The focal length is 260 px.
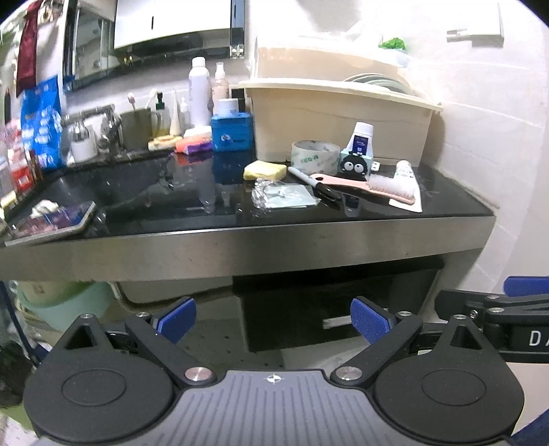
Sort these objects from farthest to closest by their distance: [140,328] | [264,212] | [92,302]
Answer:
[92,302] > [264,212] > [140,328]

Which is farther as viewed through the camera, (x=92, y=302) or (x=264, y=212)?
(x=92, y=302)

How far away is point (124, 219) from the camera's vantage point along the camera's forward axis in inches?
11.58

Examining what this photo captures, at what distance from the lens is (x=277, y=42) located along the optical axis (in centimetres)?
39.5

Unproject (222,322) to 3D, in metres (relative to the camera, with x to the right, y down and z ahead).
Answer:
(-0.238, 0.372, 1.086)

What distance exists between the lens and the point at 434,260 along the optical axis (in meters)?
0.502

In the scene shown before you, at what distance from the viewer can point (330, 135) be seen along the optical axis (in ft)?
1.470

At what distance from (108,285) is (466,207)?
85.2 centimetres

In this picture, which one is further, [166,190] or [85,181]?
[85,181]

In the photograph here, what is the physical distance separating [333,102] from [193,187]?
0.932 feet

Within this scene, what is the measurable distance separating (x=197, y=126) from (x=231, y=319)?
2.687 feet

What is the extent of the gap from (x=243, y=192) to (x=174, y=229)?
0.118 m

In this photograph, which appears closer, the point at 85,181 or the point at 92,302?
the point at 85,181

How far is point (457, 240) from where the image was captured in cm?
35.3

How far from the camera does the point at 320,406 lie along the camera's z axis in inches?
1.94

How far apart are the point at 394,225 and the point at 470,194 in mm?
270

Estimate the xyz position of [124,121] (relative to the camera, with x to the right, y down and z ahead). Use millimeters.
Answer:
(-414, -323, 554)

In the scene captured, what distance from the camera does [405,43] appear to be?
0.481 m

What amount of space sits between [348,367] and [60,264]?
0.382 m

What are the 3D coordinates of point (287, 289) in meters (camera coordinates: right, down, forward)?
(0.022, 0.087, 0.441)

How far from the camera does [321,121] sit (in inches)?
16.93

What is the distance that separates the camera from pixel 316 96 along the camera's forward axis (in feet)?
1.290

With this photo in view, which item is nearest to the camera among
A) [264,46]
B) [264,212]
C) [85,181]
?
[264,212]
